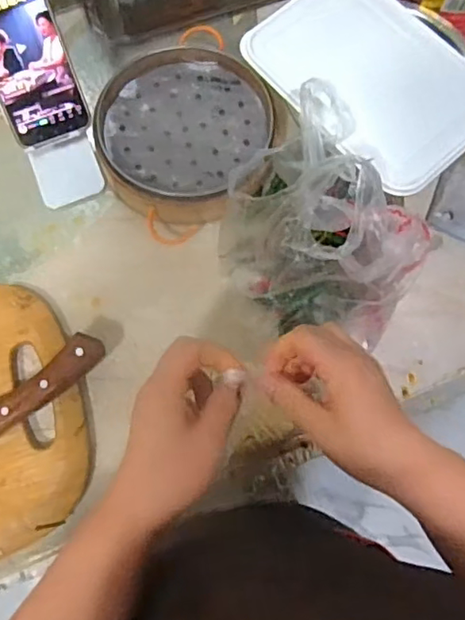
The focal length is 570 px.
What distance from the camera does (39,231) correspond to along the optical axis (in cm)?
54.9

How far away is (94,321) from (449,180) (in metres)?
0.38

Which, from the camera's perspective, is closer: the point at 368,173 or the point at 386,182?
the point at 368,173

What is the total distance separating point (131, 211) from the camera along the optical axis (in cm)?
55.6

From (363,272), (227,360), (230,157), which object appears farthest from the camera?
(230,157)

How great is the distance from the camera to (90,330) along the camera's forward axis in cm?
53.3

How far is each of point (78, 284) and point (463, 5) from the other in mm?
449

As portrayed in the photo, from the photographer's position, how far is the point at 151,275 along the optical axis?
21.53 inches

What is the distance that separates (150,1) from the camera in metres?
0.54

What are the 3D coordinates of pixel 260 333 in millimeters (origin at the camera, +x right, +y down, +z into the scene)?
(24, 18, 507)

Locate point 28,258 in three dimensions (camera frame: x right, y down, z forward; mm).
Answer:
(-198, -51, 539)

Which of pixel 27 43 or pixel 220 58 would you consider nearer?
pixel 27 43

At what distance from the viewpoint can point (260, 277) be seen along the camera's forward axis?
522mm

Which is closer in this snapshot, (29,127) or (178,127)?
(29,127)

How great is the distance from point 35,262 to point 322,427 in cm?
32.1

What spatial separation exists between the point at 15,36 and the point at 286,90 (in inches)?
9.54

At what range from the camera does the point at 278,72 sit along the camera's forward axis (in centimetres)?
51.3

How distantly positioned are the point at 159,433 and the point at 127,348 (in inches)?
7.71

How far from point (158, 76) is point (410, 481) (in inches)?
17.03

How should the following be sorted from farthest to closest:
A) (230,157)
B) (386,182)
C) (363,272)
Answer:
(230,157) → (386,182) → (363,272)

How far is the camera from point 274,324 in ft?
1.70

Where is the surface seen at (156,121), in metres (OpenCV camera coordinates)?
(-0.075, -0.188, 0.548)

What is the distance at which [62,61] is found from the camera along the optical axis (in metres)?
0.48
